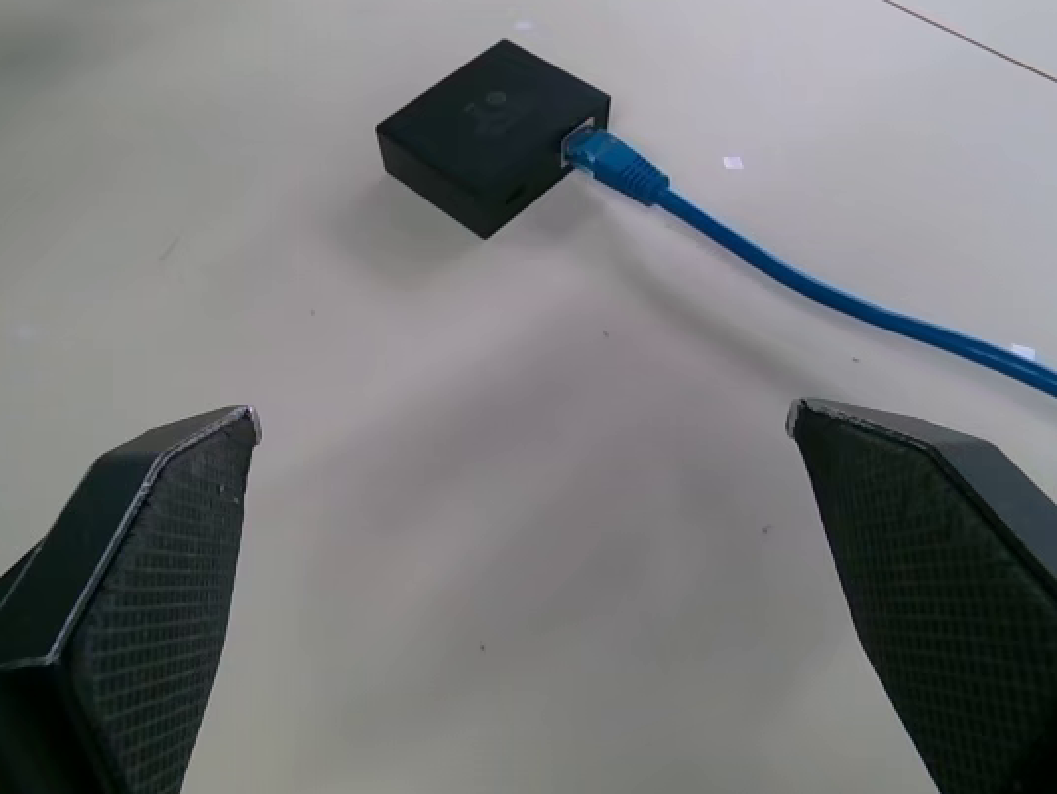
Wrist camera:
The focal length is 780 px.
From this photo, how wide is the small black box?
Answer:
54 millimetres, roughly.
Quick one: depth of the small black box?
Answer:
Around 209 millimetres.
